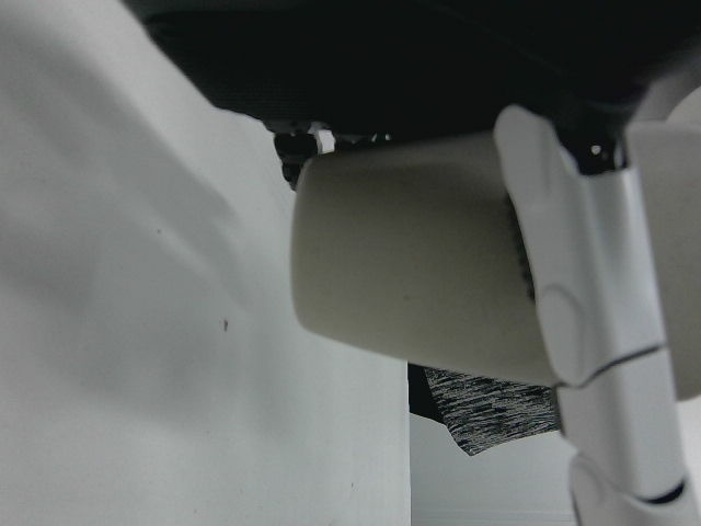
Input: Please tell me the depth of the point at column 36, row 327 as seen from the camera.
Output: 6.8 inches
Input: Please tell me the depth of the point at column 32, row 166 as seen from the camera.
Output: 6.9 inches
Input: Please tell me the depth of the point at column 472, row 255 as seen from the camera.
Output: 4.1 inches
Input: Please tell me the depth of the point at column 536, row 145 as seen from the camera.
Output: 3.0 inches
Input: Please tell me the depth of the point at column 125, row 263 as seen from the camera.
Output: 8.8 inches
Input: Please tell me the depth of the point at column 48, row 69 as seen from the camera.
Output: 7.3 inches
